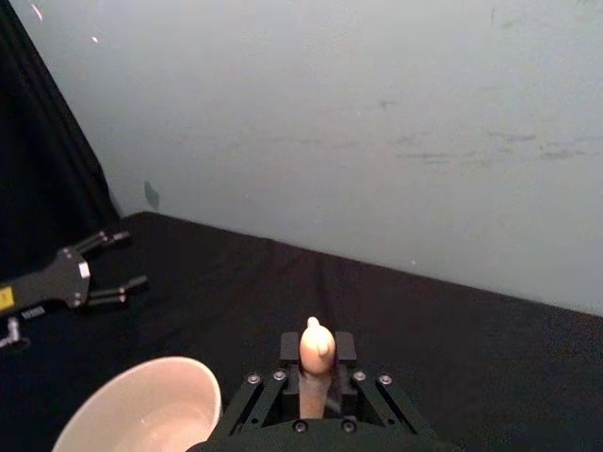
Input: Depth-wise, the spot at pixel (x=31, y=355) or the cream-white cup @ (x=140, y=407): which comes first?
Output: cream-white cup @ (x=140, y=407)
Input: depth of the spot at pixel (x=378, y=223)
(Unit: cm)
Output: 48.3
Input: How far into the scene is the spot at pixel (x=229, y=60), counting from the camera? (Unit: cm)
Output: 49.6
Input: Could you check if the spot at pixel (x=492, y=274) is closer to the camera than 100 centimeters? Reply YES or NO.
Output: YES
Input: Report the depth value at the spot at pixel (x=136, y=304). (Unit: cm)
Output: 55.6
